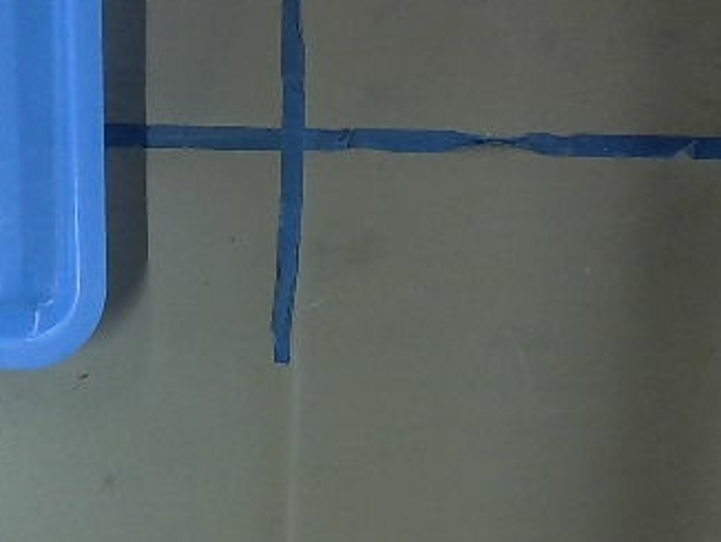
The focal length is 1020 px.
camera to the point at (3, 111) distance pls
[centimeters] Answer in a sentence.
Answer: The point at (3, 111) lies at roughly 44.7 centimeters from the camera.
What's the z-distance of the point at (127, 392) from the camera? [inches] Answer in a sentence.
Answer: In camera coordinates, the point at (127, 392) has a depth of 18.4 inches.
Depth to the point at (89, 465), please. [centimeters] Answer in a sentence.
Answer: The camera is separated from the point at (89, 465) by 46.9 centimeters.
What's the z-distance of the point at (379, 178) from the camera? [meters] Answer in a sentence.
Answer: The estimated depth of the point at (379, 178) from the camera is 0.470 meters.
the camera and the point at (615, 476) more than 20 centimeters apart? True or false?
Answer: true
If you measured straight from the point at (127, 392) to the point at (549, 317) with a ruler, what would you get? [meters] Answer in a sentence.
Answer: The 3D distance between the point at (127, 392) and the point at (549, 317) comes to 0.200 meters.
